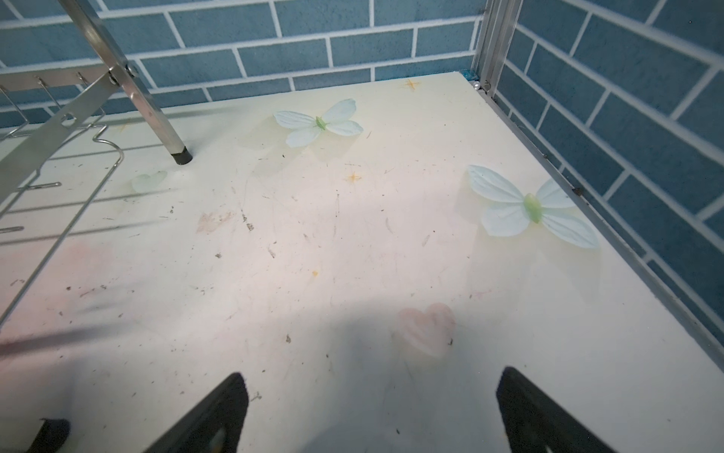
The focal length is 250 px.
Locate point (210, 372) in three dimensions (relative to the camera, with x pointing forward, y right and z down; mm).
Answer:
(152, -94, 75)

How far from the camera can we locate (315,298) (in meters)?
0.178

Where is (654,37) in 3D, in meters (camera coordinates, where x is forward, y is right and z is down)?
(0.203, 0.227, -0.150)

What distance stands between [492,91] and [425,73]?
110 millimetres

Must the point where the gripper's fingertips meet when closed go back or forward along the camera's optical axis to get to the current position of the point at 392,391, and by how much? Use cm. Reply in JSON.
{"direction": "forward", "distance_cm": 4.9}

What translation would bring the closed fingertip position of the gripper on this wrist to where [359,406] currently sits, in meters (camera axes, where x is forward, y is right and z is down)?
(0.045, -0.004, 0.036)

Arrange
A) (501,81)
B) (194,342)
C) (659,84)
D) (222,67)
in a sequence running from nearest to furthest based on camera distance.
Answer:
1. (194,342)
2. (659,84)
3. (222,67)
4. (501,81)

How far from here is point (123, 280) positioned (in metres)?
0.192

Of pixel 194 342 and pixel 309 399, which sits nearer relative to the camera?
pixel 309 399

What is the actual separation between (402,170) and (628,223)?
22.1 centimetres

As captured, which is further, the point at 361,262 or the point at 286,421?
the point at 361,262

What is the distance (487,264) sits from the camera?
18.8 centimetres

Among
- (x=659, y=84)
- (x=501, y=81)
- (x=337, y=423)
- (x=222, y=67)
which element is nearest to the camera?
(x=337, y=423)

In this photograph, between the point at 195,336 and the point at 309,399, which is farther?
the point at 195,336

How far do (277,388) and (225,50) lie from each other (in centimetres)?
39.8

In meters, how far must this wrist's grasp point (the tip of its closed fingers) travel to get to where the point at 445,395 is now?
0.071

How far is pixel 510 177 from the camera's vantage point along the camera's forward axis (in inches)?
9.48

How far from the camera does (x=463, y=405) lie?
137 mm

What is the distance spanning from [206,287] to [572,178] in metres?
0.386

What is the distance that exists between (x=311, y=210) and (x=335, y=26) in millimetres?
270

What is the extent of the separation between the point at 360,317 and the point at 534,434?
0.113 metres

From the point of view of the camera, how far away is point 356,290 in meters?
0.179

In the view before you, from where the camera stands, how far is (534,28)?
12.37 inches

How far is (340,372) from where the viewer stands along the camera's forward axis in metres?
0.149

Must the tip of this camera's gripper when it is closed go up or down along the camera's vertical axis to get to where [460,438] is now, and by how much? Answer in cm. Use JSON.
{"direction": "down", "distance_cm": 4.5}

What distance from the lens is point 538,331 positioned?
15.9cm

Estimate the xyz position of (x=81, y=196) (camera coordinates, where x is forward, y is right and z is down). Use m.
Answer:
(0.250, -0.282, -0.038)
